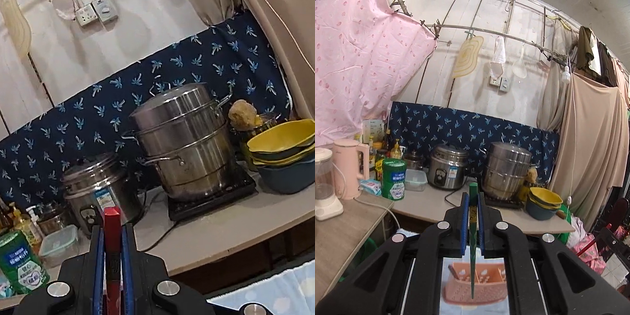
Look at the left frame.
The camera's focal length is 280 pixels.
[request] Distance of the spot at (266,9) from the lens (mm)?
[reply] 903mm
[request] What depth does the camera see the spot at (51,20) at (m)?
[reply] 1.162m
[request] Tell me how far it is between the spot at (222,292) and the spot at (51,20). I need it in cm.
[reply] 130.4cm
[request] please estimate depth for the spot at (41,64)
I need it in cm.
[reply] 120.7cm
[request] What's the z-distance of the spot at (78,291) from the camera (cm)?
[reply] 7.1cm
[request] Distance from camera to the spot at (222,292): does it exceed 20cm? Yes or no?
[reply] yes
